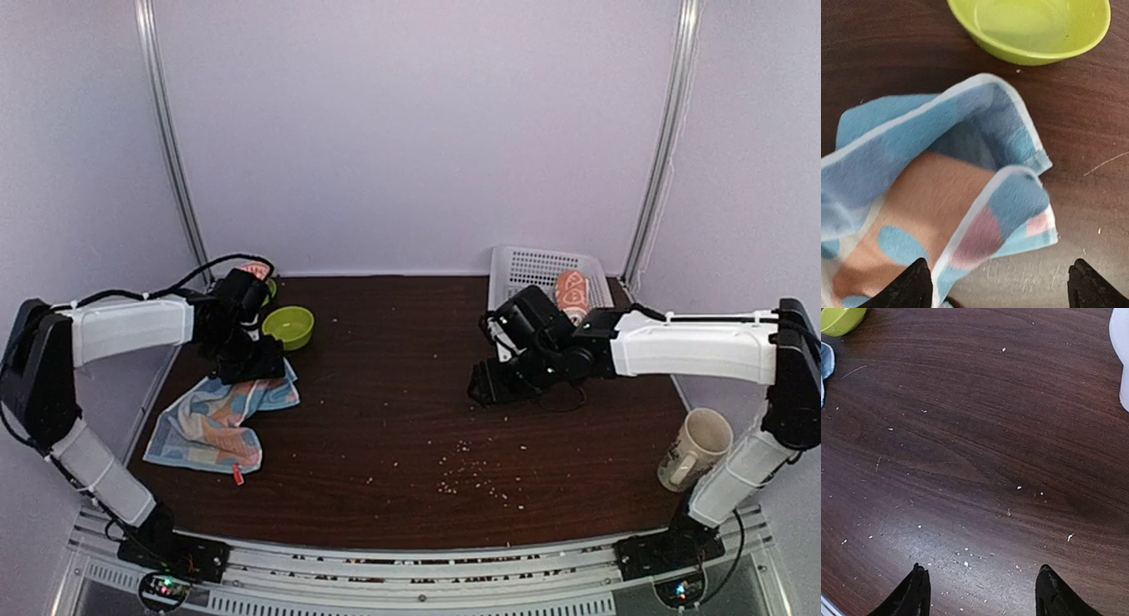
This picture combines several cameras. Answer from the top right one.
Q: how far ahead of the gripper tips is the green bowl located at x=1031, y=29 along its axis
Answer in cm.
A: 12.4
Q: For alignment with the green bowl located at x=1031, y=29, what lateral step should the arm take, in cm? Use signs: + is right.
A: +2.5
